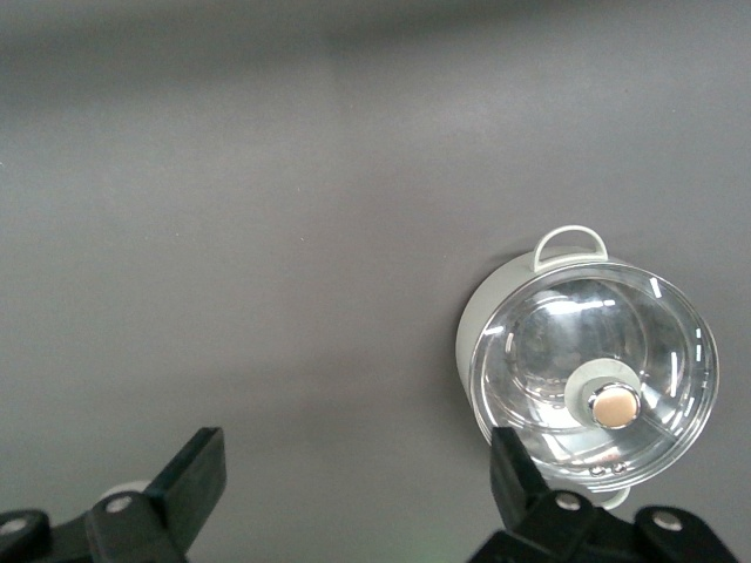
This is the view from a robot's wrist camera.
**Question:** gripper aperture needed for the round knob? I need it in inches.
**Answer:** 1.6in.

**Question:** What's the distance from my viewpoint to the round knob? I need it in inches.
**Answer:** 15.4in.

